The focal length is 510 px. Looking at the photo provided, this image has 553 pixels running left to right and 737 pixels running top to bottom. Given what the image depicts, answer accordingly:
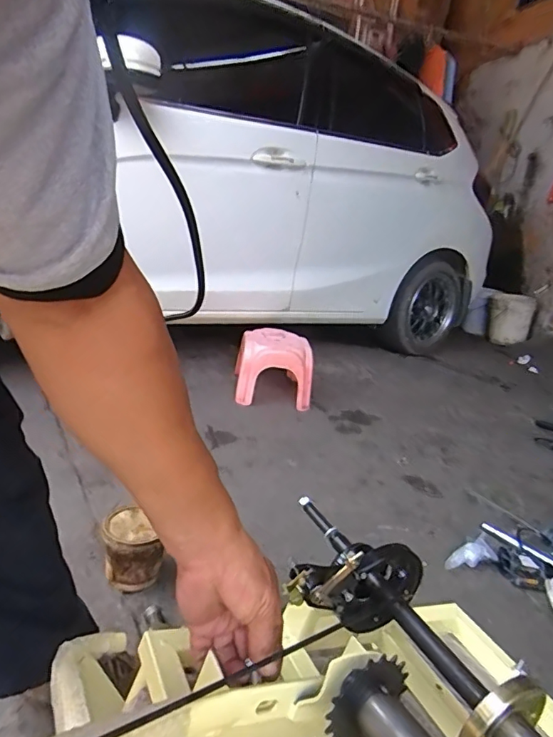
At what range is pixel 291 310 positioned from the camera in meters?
2.186

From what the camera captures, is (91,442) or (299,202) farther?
(299,202)

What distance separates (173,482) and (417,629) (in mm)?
309

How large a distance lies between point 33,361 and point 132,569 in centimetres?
73.5

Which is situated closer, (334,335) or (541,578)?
(541,578)

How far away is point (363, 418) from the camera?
1.909 metres

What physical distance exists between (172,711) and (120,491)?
3.195ft

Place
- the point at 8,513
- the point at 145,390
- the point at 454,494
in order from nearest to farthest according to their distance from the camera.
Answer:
the point at 145,390 → the point at 8,513 → the point at 454,494

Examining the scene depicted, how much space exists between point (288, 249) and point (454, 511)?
1.160 m

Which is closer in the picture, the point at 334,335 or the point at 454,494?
the point at 454,494

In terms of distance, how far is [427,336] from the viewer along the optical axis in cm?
286.1

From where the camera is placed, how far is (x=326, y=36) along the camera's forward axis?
6.536 feet

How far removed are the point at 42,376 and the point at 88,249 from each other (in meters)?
0.110

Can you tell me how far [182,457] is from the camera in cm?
34.8

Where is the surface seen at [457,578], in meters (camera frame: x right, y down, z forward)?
(0.407, 0.473, 1.137)

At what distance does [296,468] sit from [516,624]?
635mm

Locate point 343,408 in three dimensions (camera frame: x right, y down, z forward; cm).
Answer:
(26.3, 15.9, 199.2)

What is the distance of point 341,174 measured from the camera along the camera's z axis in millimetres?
2198

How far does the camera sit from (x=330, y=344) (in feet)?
8.638

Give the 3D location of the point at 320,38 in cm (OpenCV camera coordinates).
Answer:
(16.7, -125.4, 192.3)

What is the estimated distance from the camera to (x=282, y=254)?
2019 millimetres

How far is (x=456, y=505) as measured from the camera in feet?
4.547

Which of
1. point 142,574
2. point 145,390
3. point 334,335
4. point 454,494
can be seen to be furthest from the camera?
point 334,335
